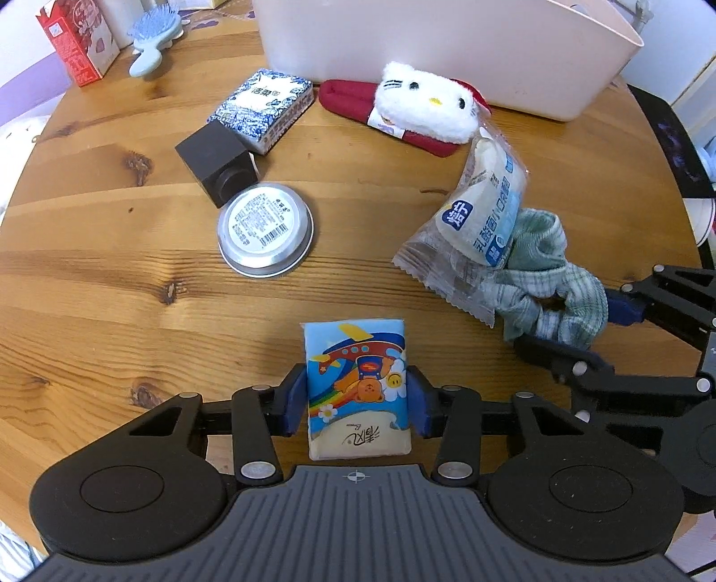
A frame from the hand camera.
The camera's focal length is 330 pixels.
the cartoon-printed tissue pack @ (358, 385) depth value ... 13 centimetres
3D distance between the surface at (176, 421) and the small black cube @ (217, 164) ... 13 centimetres
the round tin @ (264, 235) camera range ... 16 centimetres
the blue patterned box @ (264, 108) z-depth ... 18 centimetres
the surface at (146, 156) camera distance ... 20 centimetres
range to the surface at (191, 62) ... 23 centimetres
